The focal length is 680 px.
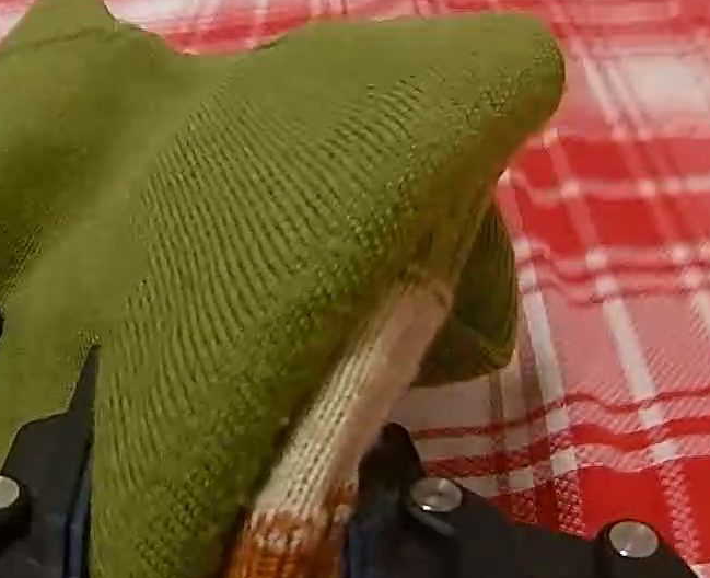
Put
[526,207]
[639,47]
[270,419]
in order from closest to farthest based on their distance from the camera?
[270,419]
[526,207]
[639,47]

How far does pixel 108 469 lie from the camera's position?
0.259ft

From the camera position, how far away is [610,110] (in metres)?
0.300

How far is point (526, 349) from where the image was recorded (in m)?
0.205

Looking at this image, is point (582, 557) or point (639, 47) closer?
point (582, 557)

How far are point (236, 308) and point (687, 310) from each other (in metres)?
0.190

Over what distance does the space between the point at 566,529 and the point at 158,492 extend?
0.127m

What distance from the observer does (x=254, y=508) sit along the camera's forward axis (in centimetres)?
7.6

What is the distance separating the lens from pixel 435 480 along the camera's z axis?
0.087m

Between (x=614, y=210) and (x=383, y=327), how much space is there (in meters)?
0.201

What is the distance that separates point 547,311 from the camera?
0.706 ft

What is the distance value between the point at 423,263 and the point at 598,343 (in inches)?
5.75

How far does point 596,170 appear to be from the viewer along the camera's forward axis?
273 mm

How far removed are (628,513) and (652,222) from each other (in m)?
0.125

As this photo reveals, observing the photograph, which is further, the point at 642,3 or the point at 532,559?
the point at 642,3

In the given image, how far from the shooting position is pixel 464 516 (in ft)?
0.264

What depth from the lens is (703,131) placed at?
0.928 ft

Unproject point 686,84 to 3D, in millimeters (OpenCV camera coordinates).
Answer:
(178, -96, 310)

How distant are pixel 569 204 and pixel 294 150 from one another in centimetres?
19.6

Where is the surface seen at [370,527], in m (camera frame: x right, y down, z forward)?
(0.003, 0.030, 0.081)

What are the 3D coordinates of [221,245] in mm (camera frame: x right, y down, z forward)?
(-17, -5, 85)

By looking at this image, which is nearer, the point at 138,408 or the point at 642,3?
the point at 138,408

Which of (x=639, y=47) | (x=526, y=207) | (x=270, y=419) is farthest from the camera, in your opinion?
(x=639, y=47)
